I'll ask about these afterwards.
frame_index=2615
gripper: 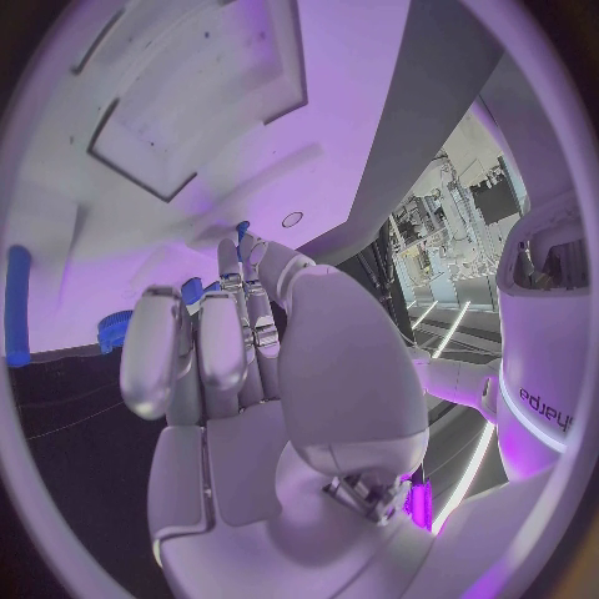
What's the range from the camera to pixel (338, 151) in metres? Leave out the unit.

0.105

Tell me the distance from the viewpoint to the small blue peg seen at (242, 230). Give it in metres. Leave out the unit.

0.122

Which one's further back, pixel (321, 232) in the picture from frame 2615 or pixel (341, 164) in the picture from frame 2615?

pixel (321, 232) in the picture from frame 2615

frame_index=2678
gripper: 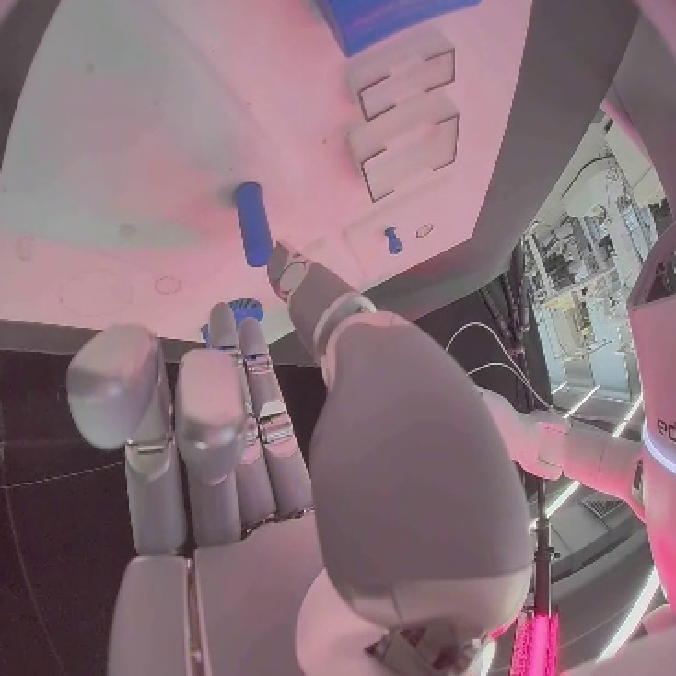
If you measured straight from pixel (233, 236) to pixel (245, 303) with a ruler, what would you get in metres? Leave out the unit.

0.095

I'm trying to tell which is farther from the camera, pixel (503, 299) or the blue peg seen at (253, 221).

pixel (503, 299)

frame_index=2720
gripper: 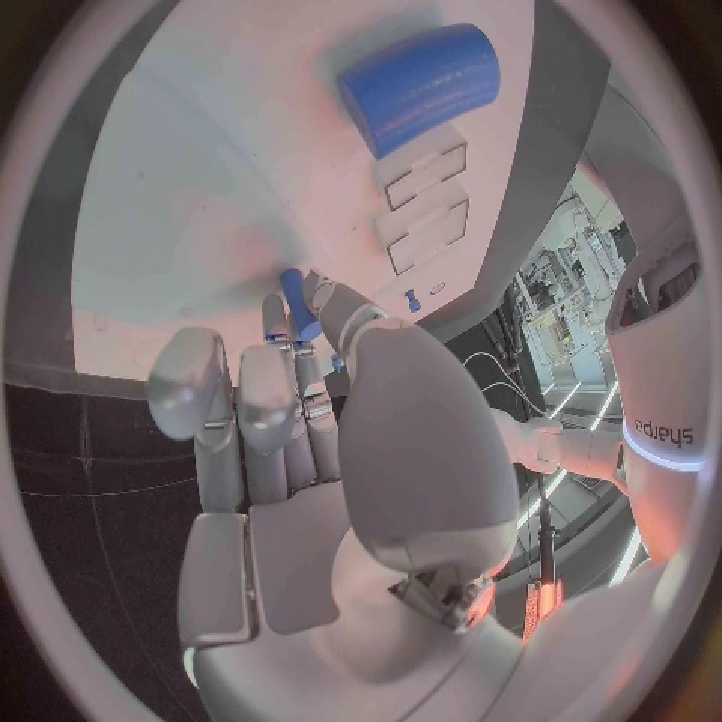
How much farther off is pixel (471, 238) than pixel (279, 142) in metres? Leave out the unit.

0.119

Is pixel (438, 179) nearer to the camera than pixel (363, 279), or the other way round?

pixel (438, 179)

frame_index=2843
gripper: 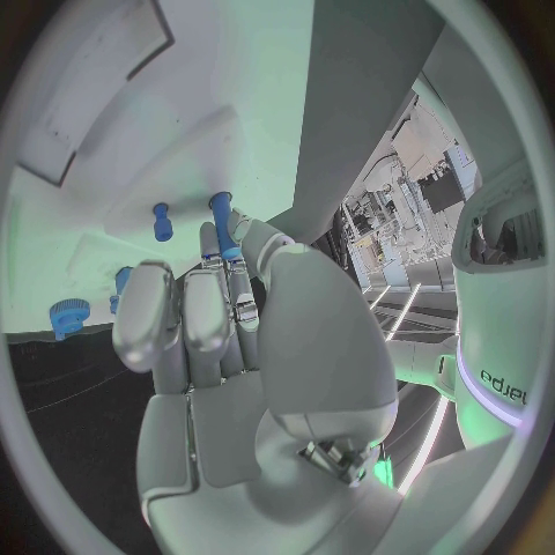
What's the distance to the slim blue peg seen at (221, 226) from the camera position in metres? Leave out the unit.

0.121

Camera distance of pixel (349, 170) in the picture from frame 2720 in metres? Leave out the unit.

0.093

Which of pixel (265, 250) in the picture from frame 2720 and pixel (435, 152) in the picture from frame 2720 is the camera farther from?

pixel (265, 250) in the picture from frame 2720

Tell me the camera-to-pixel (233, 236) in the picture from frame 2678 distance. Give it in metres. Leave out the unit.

0.174

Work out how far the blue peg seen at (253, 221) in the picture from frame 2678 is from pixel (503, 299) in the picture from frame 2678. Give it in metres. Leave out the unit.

0.859

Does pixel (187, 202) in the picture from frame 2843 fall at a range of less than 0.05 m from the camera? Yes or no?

no

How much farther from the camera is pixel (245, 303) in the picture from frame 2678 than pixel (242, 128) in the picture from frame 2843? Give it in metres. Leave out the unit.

0.178

